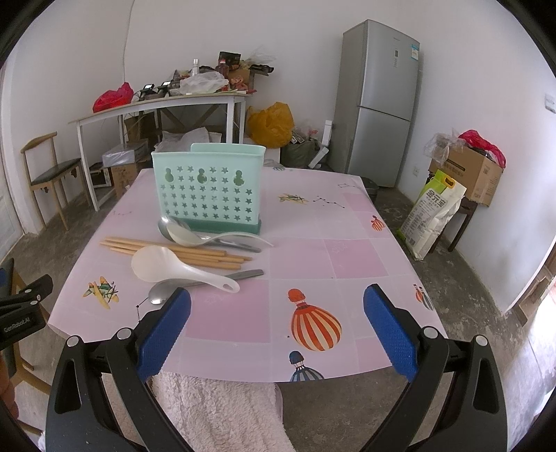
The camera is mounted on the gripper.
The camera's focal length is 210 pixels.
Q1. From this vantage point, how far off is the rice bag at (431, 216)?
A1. 97.2 centimetres

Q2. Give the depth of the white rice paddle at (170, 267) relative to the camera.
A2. 28.8 centimetres

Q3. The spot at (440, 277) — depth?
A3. 98.0 centimetres

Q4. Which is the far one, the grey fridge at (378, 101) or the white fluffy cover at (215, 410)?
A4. the grey fridge

